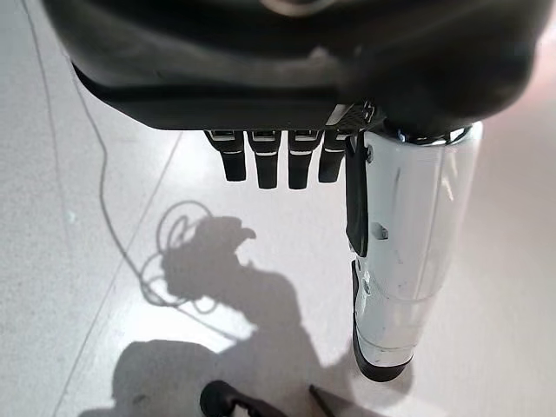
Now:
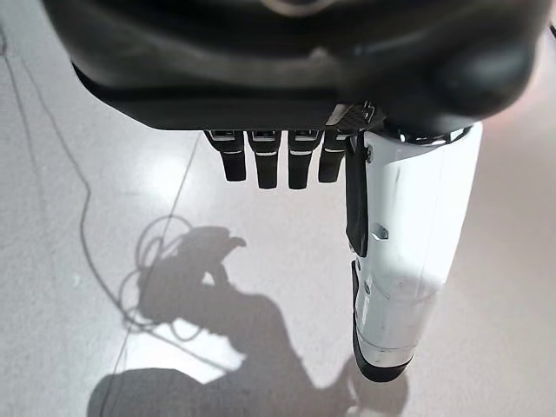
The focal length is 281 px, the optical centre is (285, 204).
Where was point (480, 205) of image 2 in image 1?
[489, 186]
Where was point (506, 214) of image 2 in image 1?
[515, 198]
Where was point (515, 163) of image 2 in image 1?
[532, 148]
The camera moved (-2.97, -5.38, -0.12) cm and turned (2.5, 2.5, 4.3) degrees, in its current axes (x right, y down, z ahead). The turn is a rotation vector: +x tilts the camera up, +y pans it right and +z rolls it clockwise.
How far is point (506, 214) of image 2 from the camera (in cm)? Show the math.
In image 1: (515, 198)
Lens distortion: small
With the camera's turn undone = (515, 198) rotated by (-2.5, -2.5, -4.3) degrees = (494, 194)
Shift in y = 194 - 214 = -20 px
Pixels from centre = 194 - 204 = -10 px
Depth = (focal length * move down - pixels from centre * move ahead) / shift = (281 * (-5.38) - (-10) * (-0.12)) / (-20) = (-1511.78 - 1.2) / (-20) = -1512.98 / (-20) = 75.6 cm
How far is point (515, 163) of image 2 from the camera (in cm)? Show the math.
In image 1: (532, 148)
Lens distortion: small
With the camera's turn undone = (532, 148) rotated by (-2.5, -2.5, -4.3) degrees = (505, 145)
Shift in y = 145 - 163 = -18 px
Pixels from centre = 145 - 204 = -59 px
Depth = (focal length * move down - pixels from centre * move ahead) / shift = (281 * (-5.38) - (-59) * (-0.12)) / (-18) = (-1511.78 - 7.08) / (-18) = -1518.86 / (-18) = 84.4 cm
